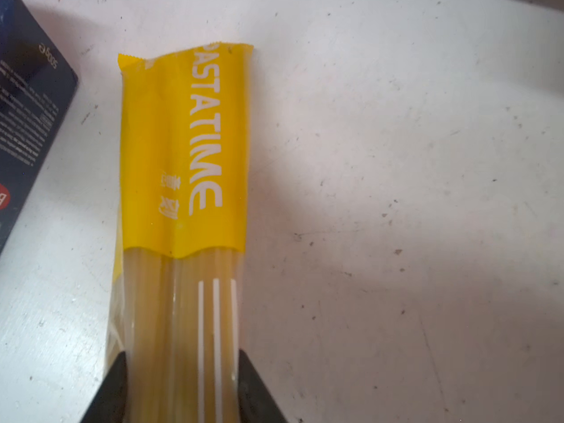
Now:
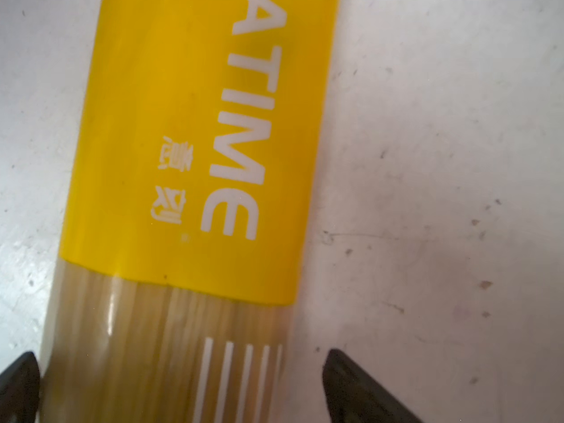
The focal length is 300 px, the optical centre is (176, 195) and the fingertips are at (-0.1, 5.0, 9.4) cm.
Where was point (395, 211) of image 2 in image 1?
[335, 215]
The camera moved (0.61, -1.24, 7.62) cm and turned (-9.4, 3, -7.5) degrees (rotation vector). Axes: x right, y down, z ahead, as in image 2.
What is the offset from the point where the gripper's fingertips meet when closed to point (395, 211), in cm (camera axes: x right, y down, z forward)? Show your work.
In image 1: (335, 215)
Lens distortion: small
Without the rotation = (335, 215) rotated by (9.4, -3, 7.5) degrees = (314, 185)
Shift in x = 314 - 395 = -81 px
Pixels from centre = 314 - 176 = 138 px
Depth = (focal length * move right - pixels from centre * move ahead) / shift = (300 * 0.61 - 138 * 7.62) / (-81) = (183 - 1051.56) / (-81) = -868.56 / (-81) = 10.7 cm
Right of the camera = (x - centre x) * depth / focal length = (395 - 176) * 10.7 / 300 = 7.8 cm
Down from the camera = (y - centre y) * depth / focal length = (211 - 195) * 10.7 / 300 = 0.6 cm
Offset = (right, down, depth) - fingertips = (7.8, 0.6, 10.7) - (-0.1, 5.0, 9.4) = (7.9, -4.4, 1.3) cm
Is that point where the fingertips would close? no
